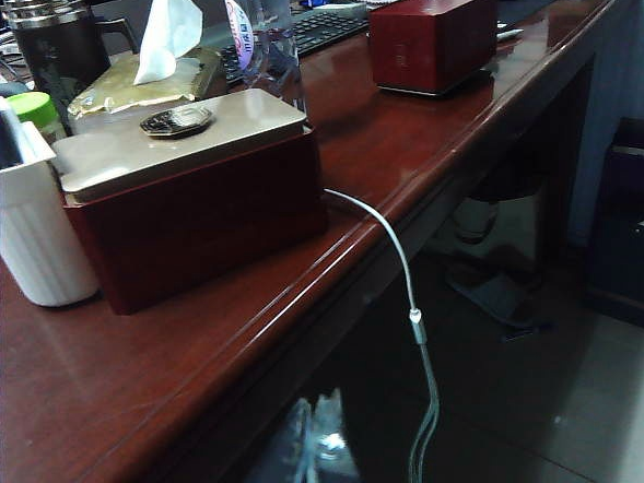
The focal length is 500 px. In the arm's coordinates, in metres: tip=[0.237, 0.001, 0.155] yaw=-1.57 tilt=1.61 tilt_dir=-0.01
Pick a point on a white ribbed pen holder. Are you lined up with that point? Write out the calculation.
White ribbed pen holder: at (41, 250)
Spot straight below the gripper: below the picture
Gap right in the picture ≈ -0.195 m
Gap up in the picture ≈ 0.185 m
Picture right, in the arm's axes = (cos(yaw), sin(yaw)) = (cos(-1.57), sin(-1.57)) = (0.001, -1.000)
Picture up, in the arm's axes = (-sin(yaw), cos(yaw)) = (1.000, 0.001)
Move = gap right * picture right + gap up * picture up = -0.195 * (0.001, -1.000) + 0.185 * (1.000, 0.001) = (0.185, 0.195) m
Target = tip + move = (0.237, 0.001) + (0.185, 0.195) = (0.422, 0.196) m
Distance to move = sqrt(0.185^2 + 0.195^2) = 0.269 m
Lined up (within 0.02 m)? 0.269 >= 0.02, so no
